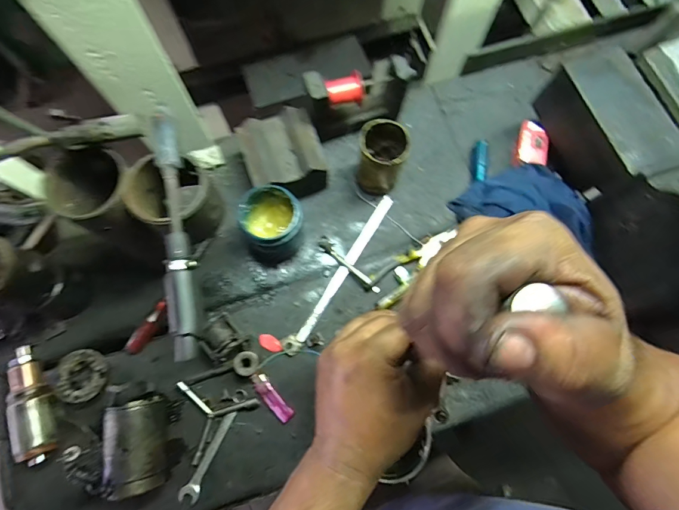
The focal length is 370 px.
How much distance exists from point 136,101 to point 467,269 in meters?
0.716

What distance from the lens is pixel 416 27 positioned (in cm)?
103.1

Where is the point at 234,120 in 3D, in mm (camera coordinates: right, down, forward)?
(-491, -627, 1706)

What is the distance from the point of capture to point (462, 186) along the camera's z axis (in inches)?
25.76

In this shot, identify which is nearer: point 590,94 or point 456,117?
point 590,94

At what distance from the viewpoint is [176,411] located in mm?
556

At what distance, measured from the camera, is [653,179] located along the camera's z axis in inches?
17.73

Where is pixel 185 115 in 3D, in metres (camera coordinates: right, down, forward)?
(-0.313, -0.284, 0.746)

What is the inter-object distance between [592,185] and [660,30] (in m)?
0.360

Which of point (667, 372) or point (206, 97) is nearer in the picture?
point (667, 372)

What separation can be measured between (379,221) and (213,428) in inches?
16.51

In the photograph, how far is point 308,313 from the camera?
596 millimetres

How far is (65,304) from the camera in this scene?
57.3 cm

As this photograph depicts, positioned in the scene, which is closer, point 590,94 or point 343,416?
point 343,416

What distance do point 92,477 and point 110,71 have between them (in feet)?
1.937

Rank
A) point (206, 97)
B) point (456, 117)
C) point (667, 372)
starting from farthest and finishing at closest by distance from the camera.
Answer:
point (206, 97), point (456, 117), point (667, 372)

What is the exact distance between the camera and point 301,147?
22.57 inches

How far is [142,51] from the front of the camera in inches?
22.88

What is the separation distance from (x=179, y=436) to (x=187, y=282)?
32.6cm

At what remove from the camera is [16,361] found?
53.2 cm

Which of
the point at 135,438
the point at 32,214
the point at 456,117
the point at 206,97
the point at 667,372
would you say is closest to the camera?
the point at 667,372

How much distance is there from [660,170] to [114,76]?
2.642ft

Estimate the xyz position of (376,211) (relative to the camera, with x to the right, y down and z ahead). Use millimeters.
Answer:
(65, -76, 637)
